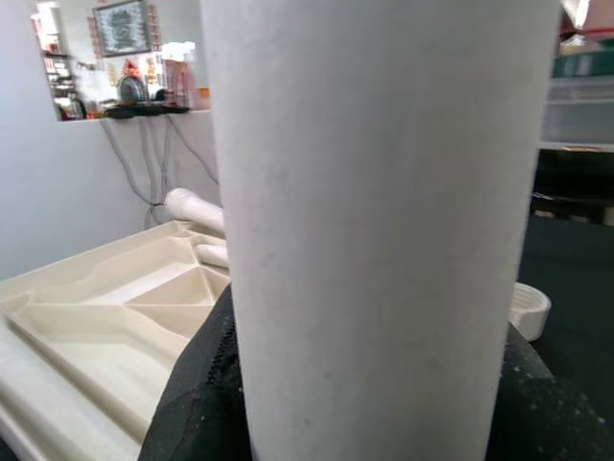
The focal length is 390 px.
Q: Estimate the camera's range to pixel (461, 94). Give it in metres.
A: 0.042 metres
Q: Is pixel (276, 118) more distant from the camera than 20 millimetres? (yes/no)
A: yes
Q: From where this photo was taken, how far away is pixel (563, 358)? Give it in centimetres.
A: 30.1 centimetres
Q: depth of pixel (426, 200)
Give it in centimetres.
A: 4.6 centimetres
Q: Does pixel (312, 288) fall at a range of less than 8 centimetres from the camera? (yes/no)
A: yes
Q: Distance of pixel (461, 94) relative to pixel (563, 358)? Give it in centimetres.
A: 33.7 centimetres
